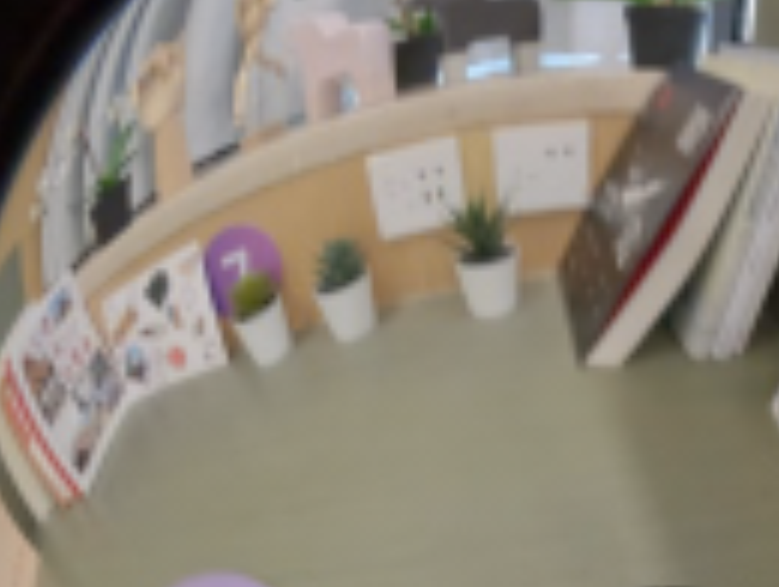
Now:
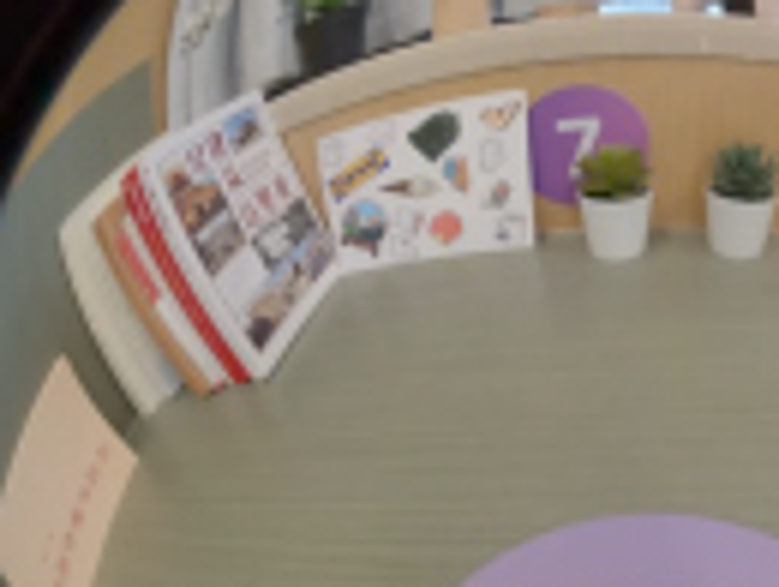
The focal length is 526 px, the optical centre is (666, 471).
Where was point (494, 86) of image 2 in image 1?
[182, 244]
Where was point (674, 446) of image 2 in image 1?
[239, 521]
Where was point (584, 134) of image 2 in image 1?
[239, 264]
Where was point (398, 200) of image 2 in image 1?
[149, 342]
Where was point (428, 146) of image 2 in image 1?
[156, 298]
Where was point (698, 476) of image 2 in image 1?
[244, 543]
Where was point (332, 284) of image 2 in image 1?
[124, 412]
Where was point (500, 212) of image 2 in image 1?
[203, 339]
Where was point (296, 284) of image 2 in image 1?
[101, 418]
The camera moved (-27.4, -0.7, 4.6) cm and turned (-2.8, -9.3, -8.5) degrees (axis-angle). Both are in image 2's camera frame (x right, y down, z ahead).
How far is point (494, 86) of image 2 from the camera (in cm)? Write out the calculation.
In image 1: (182, 244)
Lens distortion: too large to triangulate
Estimated depth ≈ 33.0 cm
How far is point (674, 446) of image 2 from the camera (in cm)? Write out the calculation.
In image 1: (239, 521)
Lens distortion: too large to triangulate
Estimated depth ≈ 29.4 cm
